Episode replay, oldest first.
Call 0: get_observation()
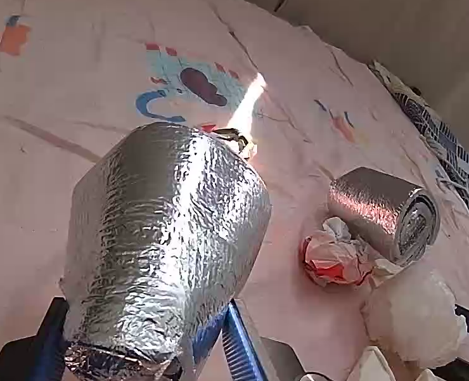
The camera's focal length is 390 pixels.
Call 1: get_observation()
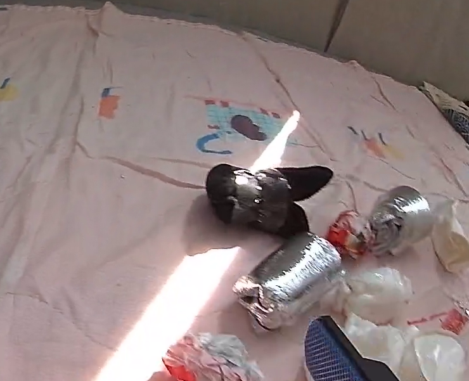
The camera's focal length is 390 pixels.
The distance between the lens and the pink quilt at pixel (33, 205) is 29.5 cm.
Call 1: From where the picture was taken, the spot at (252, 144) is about 47.6 cm away.
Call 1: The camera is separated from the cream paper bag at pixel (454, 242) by 40.2 cm.
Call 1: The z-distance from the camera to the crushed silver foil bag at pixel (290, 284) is 26.5 cm.
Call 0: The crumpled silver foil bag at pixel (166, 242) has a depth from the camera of 9.9 cm.
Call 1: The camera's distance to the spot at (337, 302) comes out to 31.6 cm.
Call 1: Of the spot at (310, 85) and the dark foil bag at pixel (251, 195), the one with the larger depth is the spot at (310, 85).
